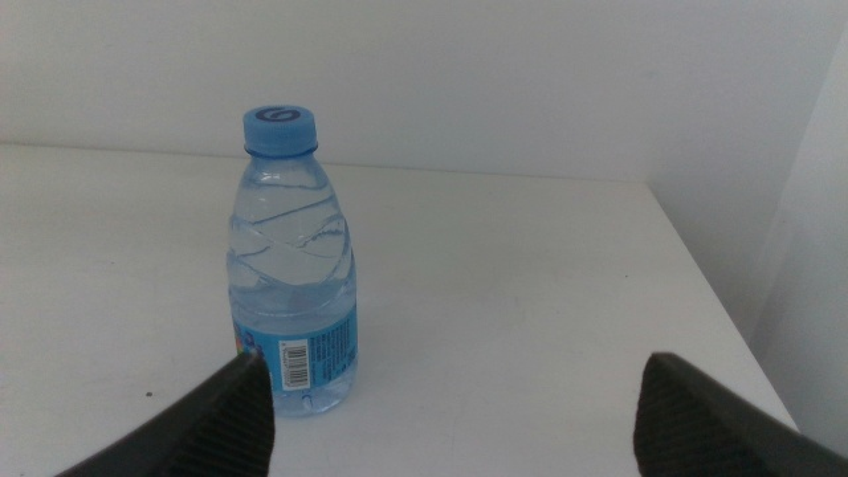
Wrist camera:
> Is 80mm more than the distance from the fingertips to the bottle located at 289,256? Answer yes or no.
no
